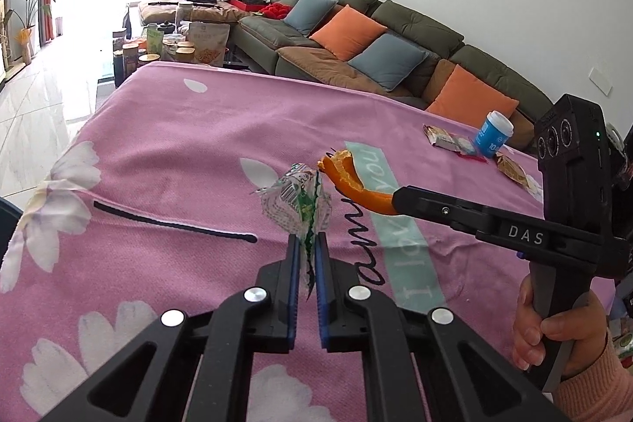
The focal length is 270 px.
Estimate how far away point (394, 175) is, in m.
0.265
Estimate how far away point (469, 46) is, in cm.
126.1
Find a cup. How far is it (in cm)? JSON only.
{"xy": [497, 127], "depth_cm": 36.7}
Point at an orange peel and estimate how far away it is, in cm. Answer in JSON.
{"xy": [339, 167], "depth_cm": 18.0}
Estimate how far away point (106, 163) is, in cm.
16.7
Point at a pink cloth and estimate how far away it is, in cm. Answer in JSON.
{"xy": [182, 145], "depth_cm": 20.5}
